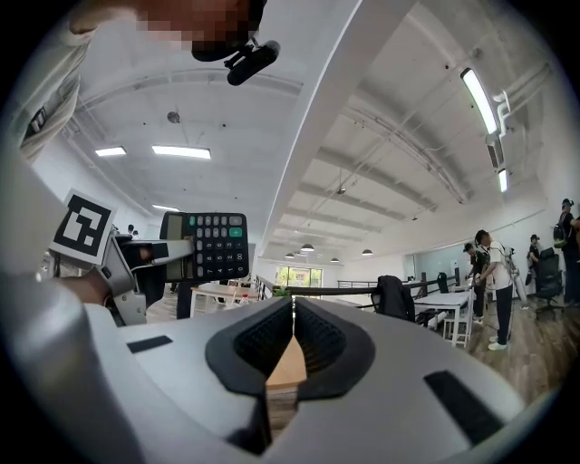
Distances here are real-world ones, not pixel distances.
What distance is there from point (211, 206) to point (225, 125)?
427.9 centimetres

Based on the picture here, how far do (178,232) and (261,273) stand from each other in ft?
25.17

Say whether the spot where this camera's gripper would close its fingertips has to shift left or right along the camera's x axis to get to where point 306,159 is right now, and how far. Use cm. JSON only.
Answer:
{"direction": "right", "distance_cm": 14.1}

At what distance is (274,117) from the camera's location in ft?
6.87

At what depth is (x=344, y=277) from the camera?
26.169 ft

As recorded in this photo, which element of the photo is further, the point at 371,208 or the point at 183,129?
the point at 371,208

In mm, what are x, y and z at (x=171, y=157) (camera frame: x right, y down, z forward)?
(-3466, -2109, 2910)

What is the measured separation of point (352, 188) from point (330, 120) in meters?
3.62

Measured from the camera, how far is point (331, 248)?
819.8cm

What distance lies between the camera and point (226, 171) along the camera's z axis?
11.896 feet

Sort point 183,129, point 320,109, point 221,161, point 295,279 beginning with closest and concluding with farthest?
point 320,109 < point 183,129 < point 221,161 < point 295,279

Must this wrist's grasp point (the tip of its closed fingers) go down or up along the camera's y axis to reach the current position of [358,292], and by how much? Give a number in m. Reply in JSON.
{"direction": "down", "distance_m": 0.701}

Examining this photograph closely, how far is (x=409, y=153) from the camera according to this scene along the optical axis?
2.06m

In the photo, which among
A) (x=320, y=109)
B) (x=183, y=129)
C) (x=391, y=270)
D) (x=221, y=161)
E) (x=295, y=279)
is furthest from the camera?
(x=295, y=279)

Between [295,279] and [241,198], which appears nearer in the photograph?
[241,198]

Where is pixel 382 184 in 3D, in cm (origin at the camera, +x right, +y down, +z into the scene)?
(243.9, -125.5, 324.1)

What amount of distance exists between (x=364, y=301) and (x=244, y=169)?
28.064 feet

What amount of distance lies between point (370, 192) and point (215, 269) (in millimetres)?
4867

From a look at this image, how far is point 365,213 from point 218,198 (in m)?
6.06

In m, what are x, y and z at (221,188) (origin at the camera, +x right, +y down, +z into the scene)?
(-2.513, -1.511, 4.443)

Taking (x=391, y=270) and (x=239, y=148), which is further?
(x=391, y=270)

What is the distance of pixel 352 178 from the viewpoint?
343.9 centimetres

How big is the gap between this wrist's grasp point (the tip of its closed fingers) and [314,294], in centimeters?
143.4

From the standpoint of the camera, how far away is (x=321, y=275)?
7.81 m

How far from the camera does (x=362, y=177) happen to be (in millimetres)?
3213

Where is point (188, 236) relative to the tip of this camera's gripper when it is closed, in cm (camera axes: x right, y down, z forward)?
(-16.7, -4.3, 9.2)

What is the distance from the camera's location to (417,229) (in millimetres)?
4787
